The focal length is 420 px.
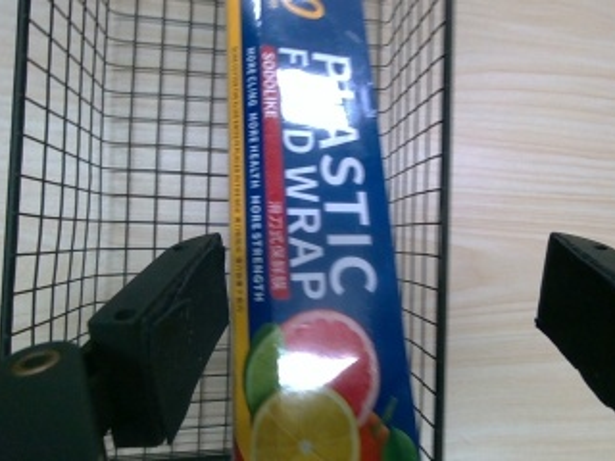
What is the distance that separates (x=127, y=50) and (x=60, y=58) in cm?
3.0

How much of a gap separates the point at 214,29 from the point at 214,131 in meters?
0.053

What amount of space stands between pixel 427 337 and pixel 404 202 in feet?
0.256

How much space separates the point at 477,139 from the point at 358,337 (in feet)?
0.564

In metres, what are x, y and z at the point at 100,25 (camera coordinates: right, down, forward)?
(-0.101, -0.101, 0.213)

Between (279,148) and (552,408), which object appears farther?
(552,408)

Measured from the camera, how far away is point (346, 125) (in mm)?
135

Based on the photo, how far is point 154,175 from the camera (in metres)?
0.218

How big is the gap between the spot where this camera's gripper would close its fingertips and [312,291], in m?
0.021

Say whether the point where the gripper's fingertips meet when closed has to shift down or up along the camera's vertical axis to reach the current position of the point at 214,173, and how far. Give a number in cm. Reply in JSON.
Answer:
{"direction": "up", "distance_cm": 3.7}

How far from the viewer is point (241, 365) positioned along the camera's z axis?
0.114 meters

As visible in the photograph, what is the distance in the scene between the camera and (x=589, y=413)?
0.814 ft

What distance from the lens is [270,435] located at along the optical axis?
0.109 m

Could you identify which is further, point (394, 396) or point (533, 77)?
point (533, 77)

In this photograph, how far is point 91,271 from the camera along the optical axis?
214 mm

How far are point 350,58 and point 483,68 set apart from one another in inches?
5.43

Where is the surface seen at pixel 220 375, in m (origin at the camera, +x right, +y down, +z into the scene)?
(-0.045, 0.076, 0.222)

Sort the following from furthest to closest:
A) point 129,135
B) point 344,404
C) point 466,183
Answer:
1. point 466,183
2. point 129,135
3. point 344,404

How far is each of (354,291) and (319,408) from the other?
0.108 feet

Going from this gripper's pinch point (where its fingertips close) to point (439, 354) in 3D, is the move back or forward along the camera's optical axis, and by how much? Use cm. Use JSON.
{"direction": "forward", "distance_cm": 4.1}

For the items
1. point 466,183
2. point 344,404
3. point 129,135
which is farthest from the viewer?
point 466,183

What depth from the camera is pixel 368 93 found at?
14.0cm

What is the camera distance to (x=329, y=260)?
12.2 centimetres

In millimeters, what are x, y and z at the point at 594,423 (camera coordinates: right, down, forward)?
(183, 123, 248)

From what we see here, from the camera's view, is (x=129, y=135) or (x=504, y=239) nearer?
(x=129, y=135)

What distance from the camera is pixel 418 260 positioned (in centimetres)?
23.5

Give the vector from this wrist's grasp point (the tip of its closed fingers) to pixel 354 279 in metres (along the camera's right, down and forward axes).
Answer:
(-0.005, 0.007, 0.009)
